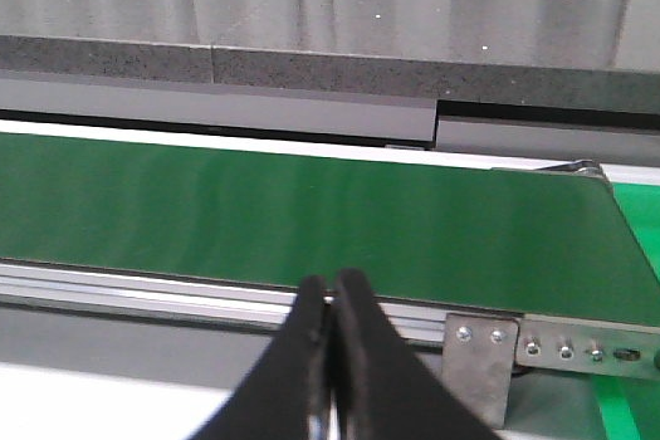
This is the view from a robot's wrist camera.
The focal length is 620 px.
TCP correction for the bolted end bracket:
6.9 cm right and 12.0 cm down
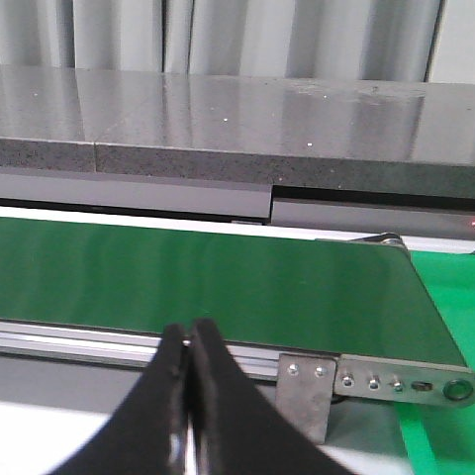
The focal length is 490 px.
TCP correction for the bolted end bracket:
6.9 cm right and 12.0 cm down
